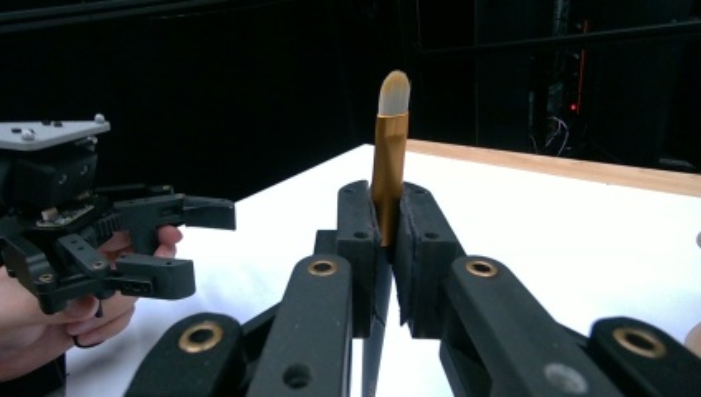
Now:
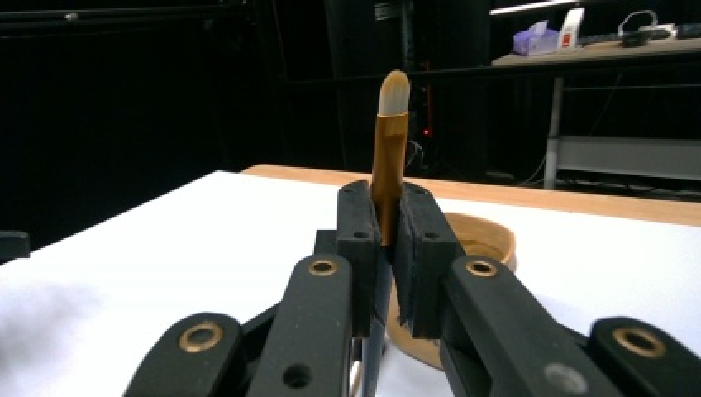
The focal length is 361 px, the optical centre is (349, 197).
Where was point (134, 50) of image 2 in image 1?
[279, 21]
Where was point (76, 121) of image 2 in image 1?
[230, 91]
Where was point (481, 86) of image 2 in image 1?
[667, 49]
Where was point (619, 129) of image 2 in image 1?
out of view
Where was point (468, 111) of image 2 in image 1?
[640, 82]
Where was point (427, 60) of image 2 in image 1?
[586, 20]
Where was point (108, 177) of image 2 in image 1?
[251, 144]
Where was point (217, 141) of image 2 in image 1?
[346, 112]
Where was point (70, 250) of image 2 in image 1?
[240, 215]
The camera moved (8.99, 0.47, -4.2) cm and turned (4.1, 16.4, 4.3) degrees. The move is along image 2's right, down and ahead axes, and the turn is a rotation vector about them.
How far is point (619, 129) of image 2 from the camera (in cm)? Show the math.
Match in image 1: out of view, so can't triangulate
Depth ≈ 144.3 cm
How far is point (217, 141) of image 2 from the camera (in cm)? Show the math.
Match in image 1: (346, 112)
Lens distortion: small
Corrected for the turn = (346, 112) rotated by (-4.1, -16.4, -4.3) degrees = (235, 140)
Disparity in x = 235 − 217 = 18 px
Pixels from centre = 235 − 349 = -114 px
Depth = (focal length × move right − pixels from centre × move ahead) / disparity = (361 × 8.99 − (-114) × (-4.2)) / 18 = (3245.39 − 478.8) / 18 = 2766.59 / 18 = 153.7 cm
